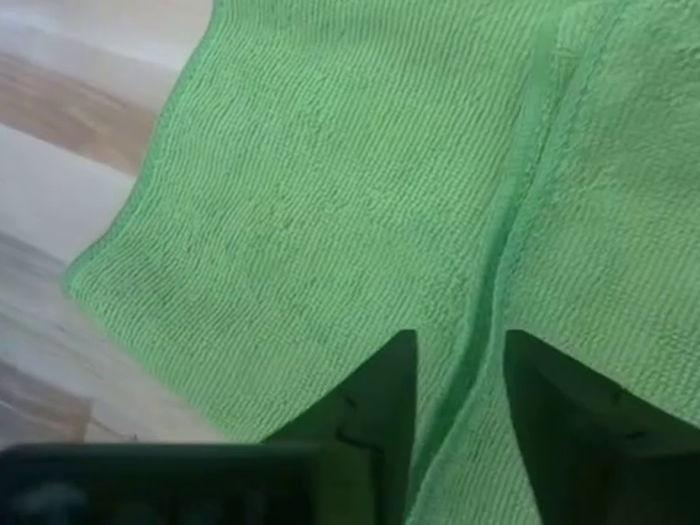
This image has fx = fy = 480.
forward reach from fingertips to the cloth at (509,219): 3.9 cm
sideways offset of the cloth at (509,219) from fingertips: 1.7 cm to the right
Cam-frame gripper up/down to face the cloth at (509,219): Up
